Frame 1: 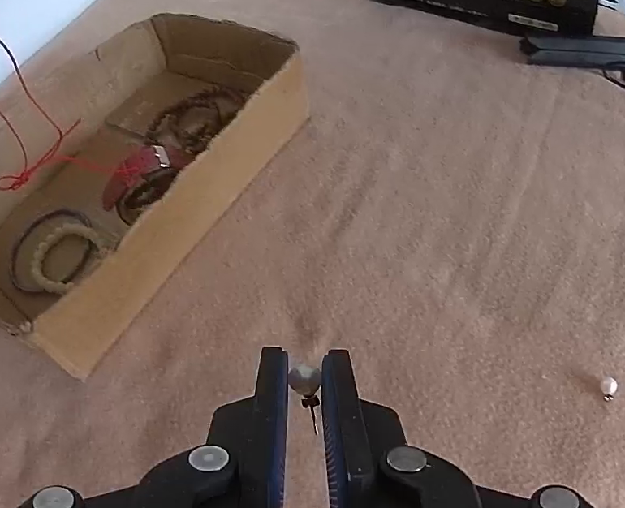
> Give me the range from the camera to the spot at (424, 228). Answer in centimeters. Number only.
29.4
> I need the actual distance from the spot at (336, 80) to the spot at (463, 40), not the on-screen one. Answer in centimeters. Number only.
12.8
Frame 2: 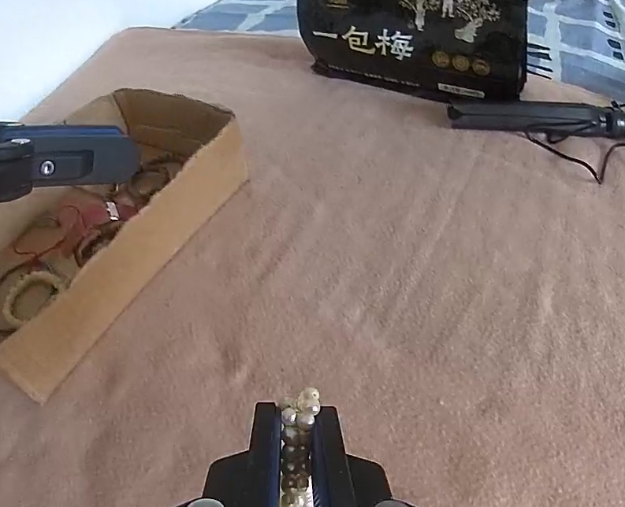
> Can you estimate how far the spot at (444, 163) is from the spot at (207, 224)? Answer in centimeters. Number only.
20.3
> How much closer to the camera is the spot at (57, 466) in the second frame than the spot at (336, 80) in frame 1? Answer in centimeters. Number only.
14.2
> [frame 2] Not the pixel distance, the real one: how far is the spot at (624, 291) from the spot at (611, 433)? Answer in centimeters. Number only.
11.2
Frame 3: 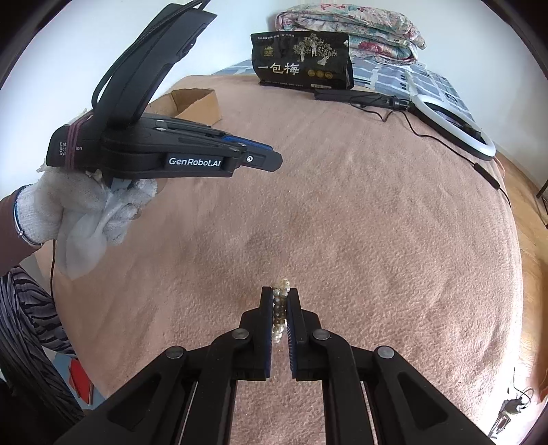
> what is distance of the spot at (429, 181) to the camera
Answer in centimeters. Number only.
23.0
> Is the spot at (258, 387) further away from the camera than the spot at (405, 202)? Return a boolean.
False
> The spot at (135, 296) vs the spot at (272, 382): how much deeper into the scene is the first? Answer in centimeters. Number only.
4.6
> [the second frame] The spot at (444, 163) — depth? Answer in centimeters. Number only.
39.7
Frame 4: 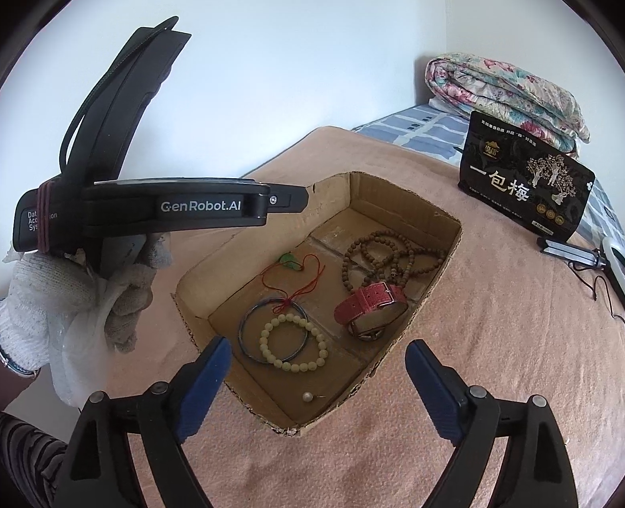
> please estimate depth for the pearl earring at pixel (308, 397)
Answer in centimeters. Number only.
17.8
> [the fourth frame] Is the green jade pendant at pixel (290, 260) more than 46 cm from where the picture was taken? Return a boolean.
False
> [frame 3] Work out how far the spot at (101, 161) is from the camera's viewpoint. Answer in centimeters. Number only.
7.3
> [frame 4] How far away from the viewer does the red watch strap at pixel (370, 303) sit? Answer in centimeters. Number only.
17.7
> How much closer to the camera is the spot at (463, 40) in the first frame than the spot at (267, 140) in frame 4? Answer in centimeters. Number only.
6.3
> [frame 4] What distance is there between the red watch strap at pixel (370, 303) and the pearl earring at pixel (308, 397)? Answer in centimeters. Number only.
9.4
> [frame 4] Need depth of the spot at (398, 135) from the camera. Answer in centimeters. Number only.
57.6
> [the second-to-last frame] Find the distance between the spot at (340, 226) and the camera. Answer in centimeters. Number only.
20.6
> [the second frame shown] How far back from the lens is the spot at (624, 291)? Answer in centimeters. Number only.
29.3
